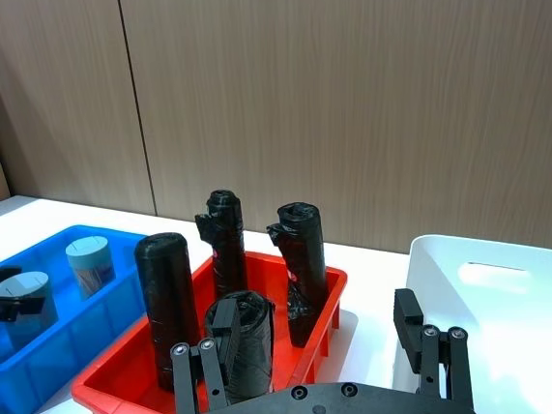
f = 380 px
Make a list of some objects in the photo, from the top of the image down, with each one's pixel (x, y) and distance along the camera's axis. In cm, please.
1. black plastic bag roll: [221, 226], 43.7 cm
2. black plastic bag roll: [298, 233], 38.6 cm
3. light blue cylinder: [90, 258], 47.5 cm
4. black plastic bag roll: [161, 259], 32.8 cm
5. light blue cylinder: [21, 286], 40.4 cm
6. black plastic bag roll: [251, 370], 24.7 cm

